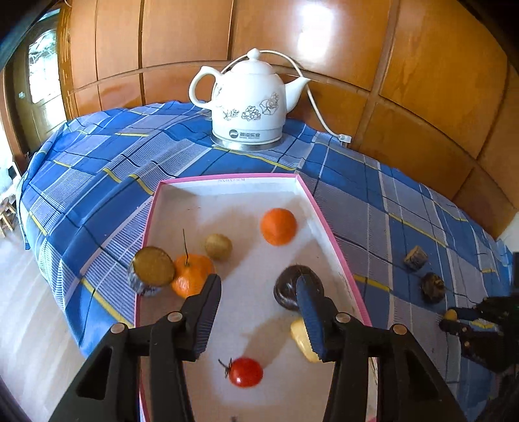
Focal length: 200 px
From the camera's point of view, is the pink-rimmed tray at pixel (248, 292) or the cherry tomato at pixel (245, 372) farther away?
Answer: It would be the pink-rimmed tray.
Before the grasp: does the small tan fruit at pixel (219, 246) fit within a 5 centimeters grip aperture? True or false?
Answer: true
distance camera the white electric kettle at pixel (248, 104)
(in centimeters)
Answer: The white electric kettle at pixel (248, 104) sits about 29.3 centimeters away.
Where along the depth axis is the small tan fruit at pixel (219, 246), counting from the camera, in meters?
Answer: 0.192 meters or so.
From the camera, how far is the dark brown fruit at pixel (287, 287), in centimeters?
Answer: The depth is 16.1 centimeters.
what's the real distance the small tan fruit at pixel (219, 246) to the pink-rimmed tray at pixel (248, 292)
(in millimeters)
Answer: I get 52 millimeters.
